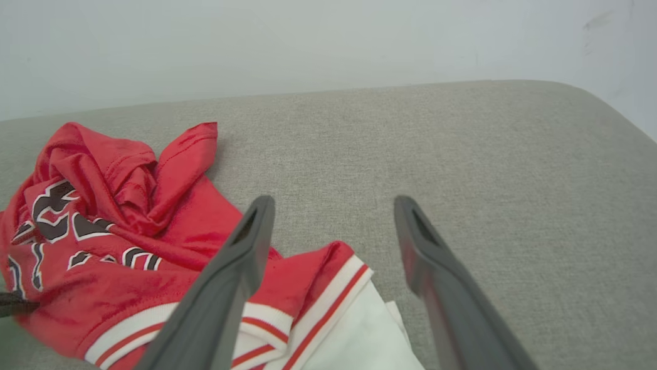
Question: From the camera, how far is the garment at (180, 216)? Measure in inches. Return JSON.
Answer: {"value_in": 9.7}

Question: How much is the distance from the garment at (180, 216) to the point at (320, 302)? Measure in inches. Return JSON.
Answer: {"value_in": 5.7}

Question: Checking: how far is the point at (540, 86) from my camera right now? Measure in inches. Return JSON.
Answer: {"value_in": 15.9}

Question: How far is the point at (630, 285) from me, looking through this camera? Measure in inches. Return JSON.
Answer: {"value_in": 7.6}

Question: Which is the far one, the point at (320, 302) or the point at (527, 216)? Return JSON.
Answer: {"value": "point at (527, 216)"}

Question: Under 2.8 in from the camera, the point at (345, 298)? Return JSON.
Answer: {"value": false}

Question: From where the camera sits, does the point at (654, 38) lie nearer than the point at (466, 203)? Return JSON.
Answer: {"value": false}

